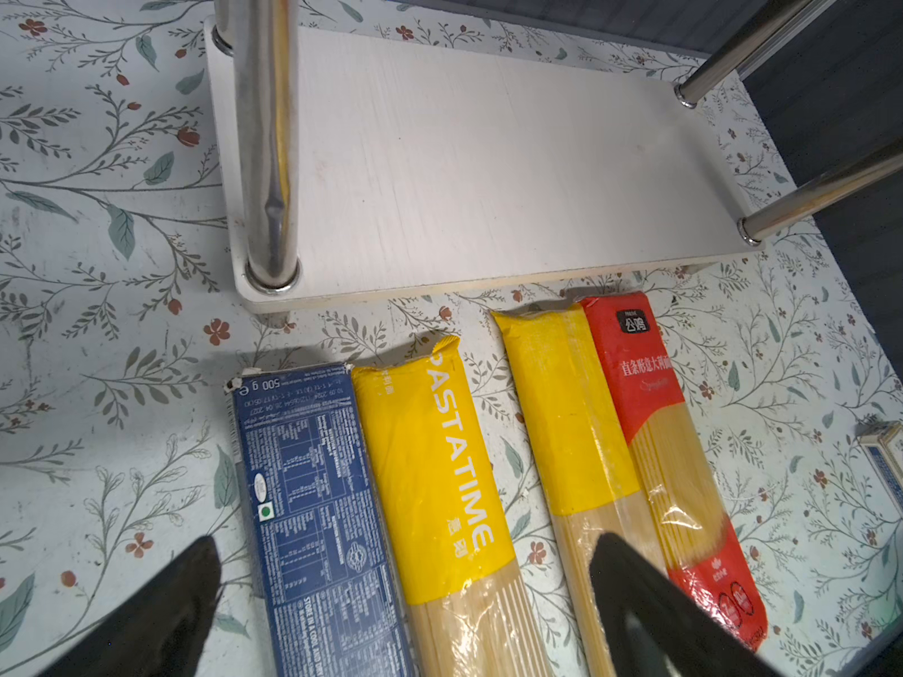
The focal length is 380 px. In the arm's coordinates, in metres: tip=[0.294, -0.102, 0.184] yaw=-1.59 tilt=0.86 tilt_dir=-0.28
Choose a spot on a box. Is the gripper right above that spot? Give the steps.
Box: at (316, 520)
Going straight down, the gripper lands at: (332, 522)
Error right in the picture ≈ -0.009 m
Error up in the picture ≈ 0.001 m
Picture right, in the arm's axes = (cos(yaw), sin(yaw)) = (cos(-1.59), sin(-1.59)) = (-0.019, -1.000)
Picture up, in the arm's axes = (-sin(yaw), cos(yaw)) = (1.000, -0.019)
Move = error right × picture right + error up × picture up = -0.009 × (-0.019, -1.000) + 0.001 × (1.000, -0.019) = (0.001, 0.009) m
Target = tip + move = (0.294, -0.102) + (0.001, 0.009) = (0.295, -0.093) m
Length of the move = √(0.001² + 0.009²) = 0.009 m
Lined up (within 0.02 m)? 0.009 < 0.02, so yes
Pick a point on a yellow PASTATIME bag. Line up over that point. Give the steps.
Yellow PASTATIME bag: at (448, 530)
Going straight down, the gripper lands at: (332, 522)
Error right in the picture ≈ 0.074 m
Error up in the picture ≈ -0.008 m
Picture right, in the arm's axes = (cos(yaw), sin(yaw)) = (cos(-1.59), sin(-1.59)) = (-0.019, -1.000)
Picture up, in the arm's axes = (-sin(yaw), cos(yaw)) = (1.000, -0.019)
Move = error right × picture right + error up × picture up = 0.074 × (-0.019, -1.000) + (-0.008) × (1.000, -0.019) = (-0.009, -0.074) m
Target = tip + move = (0.294, -0.102) + (-0.009, -0.074) = (0.285, -0.176) m
Length of the move = √((-0.009)² + (-0.074)²) = 0.075 m
Lined up to begin with (within 0.02 m)? 0.075 ≥ 0.02, so no
